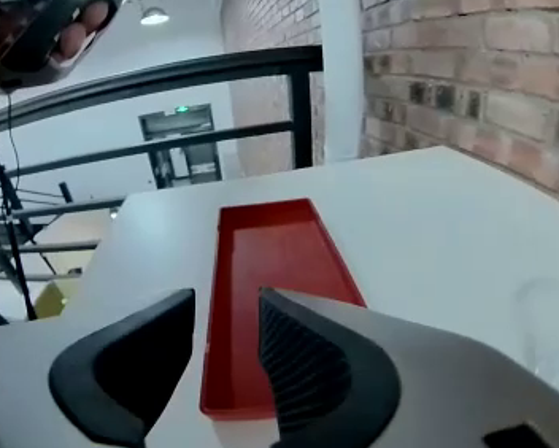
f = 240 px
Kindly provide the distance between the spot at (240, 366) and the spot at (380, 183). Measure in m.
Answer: 0.32
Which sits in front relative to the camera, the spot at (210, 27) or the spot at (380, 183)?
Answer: spot at (380, 183)
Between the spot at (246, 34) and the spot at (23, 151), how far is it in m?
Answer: 4.28
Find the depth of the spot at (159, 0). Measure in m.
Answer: 2.88
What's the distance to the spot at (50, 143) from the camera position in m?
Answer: 2.76
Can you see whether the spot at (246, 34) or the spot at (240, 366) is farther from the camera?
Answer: spot at (246, 34)
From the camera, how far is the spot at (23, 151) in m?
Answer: 2.58
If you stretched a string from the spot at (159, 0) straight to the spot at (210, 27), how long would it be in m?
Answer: 1.16
